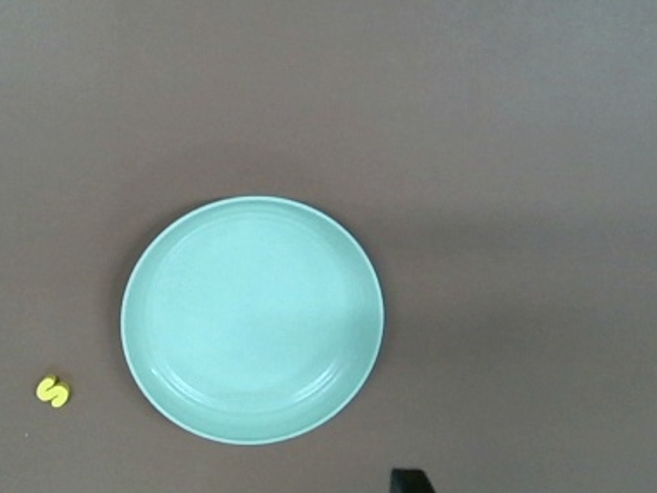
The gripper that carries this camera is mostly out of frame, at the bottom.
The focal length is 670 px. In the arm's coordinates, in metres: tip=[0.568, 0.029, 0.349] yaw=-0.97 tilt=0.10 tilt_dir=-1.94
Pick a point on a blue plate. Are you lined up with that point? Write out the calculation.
Blue plate: pixel (252, 316)
Where the gripper would land: (197, 228)
Error right in the picture ≈ 0.042 m
Error up in the picture ≈ -0.072 m
Picture right, in the arm's axes = (cos(yaw), sin(yaw)) = (cos(-0.97), sin(-0.97)) = (0.565, -0.825)
Picture up, in the arm's axes = (-sin(yaw), cos(yaw)) = (0.825, 0.565)
Move = error right × picture right + error up × picture up = 0.042 × (0.565, -0.825) + (-0.072) × (0.825, 0.565) = (-0.036, -0.075) m
New position = tip + move = (0.568, 0.029) + (-0.036, -0.075) = (0.532, -0.046) m
Distance to move = √((-0.036)² + (-0.075)²) = 0.083 m
Lined up (within 0.02 m)? 0.083 ≥ 0.02, so no
